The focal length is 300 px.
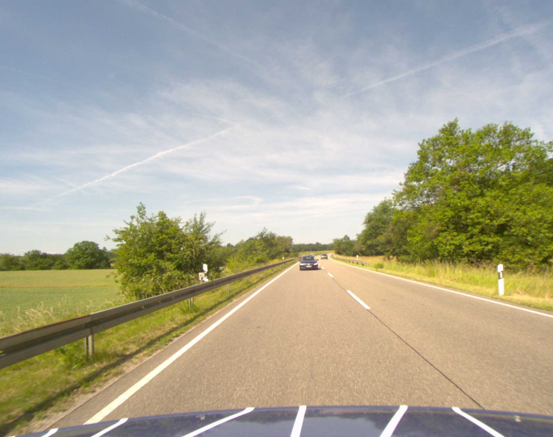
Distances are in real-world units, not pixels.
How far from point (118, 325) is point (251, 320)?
330 cm

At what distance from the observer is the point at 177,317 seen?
7805 millimetres

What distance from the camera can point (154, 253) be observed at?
18102 mm

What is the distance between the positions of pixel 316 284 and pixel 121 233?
1149 centimetres

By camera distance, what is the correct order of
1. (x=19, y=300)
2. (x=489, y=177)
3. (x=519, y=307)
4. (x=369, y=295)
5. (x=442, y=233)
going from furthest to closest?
(x=19, y=300) → (x=489, y=177) → (x=442, y=233) → (x=369, y=295) → (x=519, y=307)

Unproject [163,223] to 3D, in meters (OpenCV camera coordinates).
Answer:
(-6.54, 0.41, 18.29)

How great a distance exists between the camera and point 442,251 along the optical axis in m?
21.6

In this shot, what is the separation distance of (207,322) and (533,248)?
27.2 meters

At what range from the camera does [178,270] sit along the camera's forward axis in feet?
61.9

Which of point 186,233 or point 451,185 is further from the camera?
point 451,185

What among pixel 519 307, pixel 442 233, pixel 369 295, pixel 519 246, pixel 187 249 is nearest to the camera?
pixel 519 307

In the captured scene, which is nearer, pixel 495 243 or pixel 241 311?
pixel 241 311

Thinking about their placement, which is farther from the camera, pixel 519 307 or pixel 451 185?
pixel 451 185

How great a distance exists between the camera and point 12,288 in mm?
42720

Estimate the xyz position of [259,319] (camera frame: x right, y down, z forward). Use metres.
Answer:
(-0.43, 2.65, 7.56)

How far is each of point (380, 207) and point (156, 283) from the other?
32193 millimetres

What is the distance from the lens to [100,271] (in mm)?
72203

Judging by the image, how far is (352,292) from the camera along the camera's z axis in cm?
1195

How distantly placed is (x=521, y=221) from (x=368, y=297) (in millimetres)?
17193

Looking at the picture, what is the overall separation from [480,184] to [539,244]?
631 cm

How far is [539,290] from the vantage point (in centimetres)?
931

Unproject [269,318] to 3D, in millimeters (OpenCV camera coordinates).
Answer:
(-165, 2675, 7714)

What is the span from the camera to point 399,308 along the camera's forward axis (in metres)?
8.10
